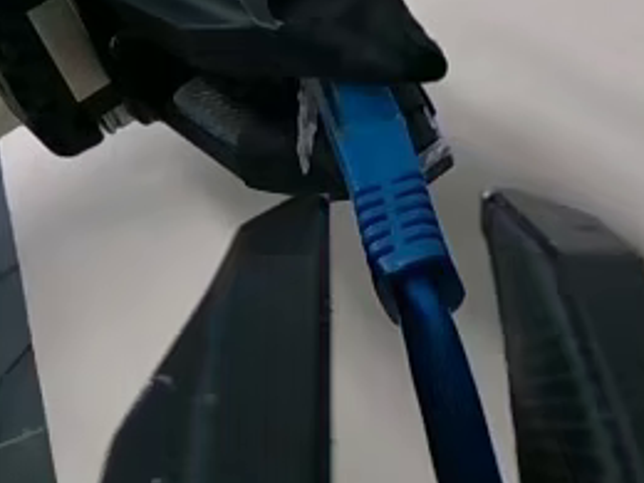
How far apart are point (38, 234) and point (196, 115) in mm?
206

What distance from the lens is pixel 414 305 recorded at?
101 mm

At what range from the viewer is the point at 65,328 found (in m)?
0.312

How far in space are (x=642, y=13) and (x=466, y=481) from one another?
187 millimetres

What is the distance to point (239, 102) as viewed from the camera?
158mm

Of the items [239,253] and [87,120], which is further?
[87,120]

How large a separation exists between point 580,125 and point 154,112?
0.349ft

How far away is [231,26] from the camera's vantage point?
127mm

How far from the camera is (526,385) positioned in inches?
3.17

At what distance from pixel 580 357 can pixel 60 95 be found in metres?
0.128

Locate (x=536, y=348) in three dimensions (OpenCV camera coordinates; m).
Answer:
(0.017, 0.008, 0.078)

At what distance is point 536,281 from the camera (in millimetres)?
79

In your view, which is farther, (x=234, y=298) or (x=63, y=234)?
(x=63, y=234)

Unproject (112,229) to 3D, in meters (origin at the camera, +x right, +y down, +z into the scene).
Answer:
(-0.070, -0.004, 0.329)

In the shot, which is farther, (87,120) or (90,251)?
(90,251)

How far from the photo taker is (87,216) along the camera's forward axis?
1.123 ft

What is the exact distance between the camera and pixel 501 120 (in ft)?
0.819

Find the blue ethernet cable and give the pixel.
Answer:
(400, 211)
